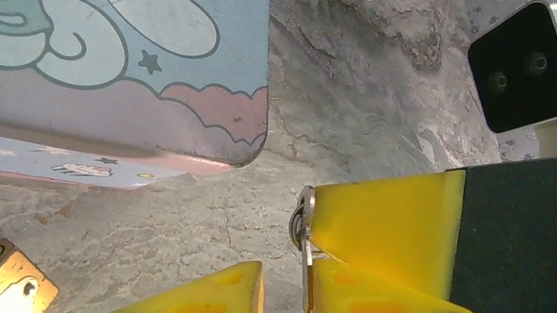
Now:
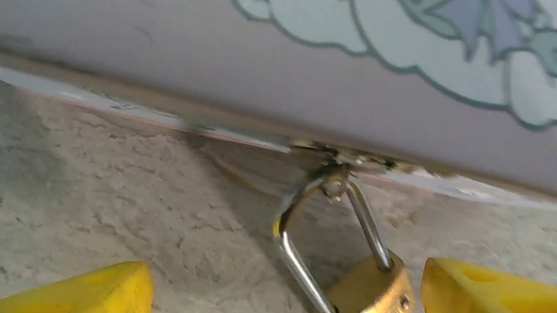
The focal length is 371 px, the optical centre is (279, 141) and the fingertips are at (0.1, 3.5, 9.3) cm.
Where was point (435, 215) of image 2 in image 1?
[92, 206]
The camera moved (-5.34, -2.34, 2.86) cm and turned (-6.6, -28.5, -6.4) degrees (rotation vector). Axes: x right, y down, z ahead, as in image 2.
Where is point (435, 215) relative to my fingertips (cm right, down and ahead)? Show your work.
In image 1: (92, 206)
Lens distortion: small
Corrected for the turn = (92, 206) rotated by (6.6, 28.5, 6.4) degrees = (288, 148)
Parallax in x = 288 − 435 = -147 px
Pixels from centre = 288 − 279 = 9 px
Depth = (focal length × move right − pixels from centre × move ahead) ÷ parallax = (371 × (-5.34) − 9 × 2.86) ÷ (-147) = (-1981.14 − 25.74) ÷ (-147) = -2006.88 ÷ (-147) = 13.7 cm
Right of the camera = (x − centre x) × depth ÷ focal length = (435 − 279) × 13.7 ÷ 371 = 5.8 cm
Down from the camera = (y − centre y) × depth ÷ focal length = (215 − 141) × 13.7 ÷ 371 = 2.7 cm
From the fingertips = (right, down, depth) − fingertips = (5.8, 2.7, 13.7) − (0.1, 3.5, 9.3) = (5.7, -0.8, 4.4) cm
Between the fingers? no
